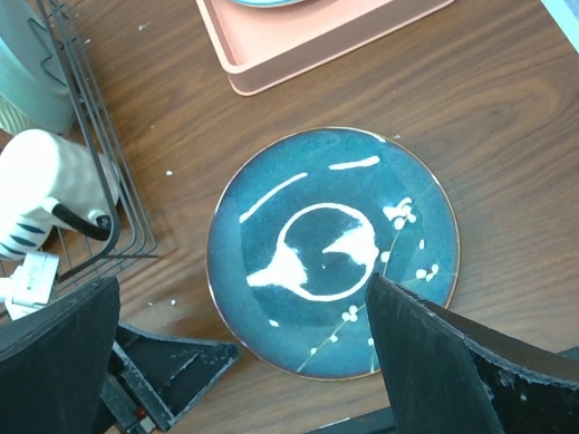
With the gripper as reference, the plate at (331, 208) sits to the right.
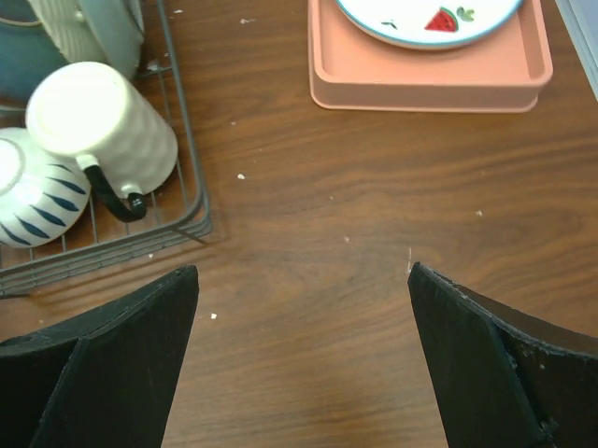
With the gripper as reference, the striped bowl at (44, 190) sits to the left.
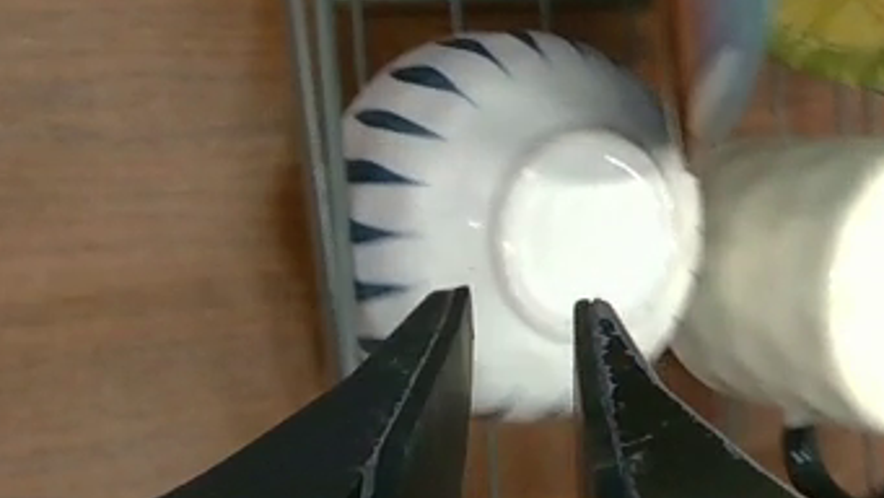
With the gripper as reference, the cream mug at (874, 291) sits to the right.
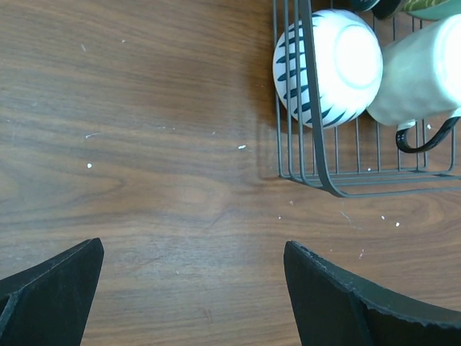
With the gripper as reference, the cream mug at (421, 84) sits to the right.
